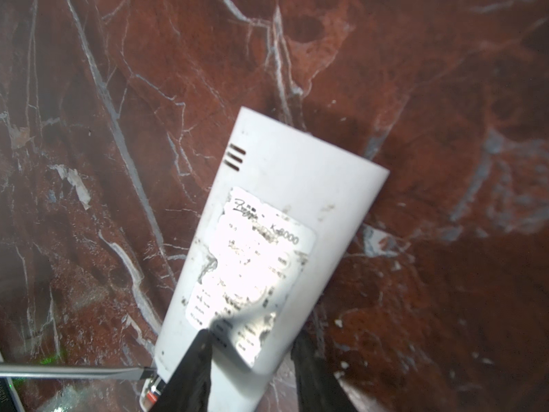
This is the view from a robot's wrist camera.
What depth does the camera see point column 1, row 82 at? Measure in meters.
Roughly 0.178 metres from the viewpoint.
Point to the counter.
column 429, row 142
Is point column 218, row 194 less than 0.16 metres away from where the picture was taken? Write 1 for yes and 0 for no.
1
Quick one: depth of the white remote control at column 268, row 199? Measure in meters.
Maybe 0.078 metres.
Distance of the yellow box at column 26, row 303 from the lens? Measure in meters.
No yellow box in view, so I can't say.
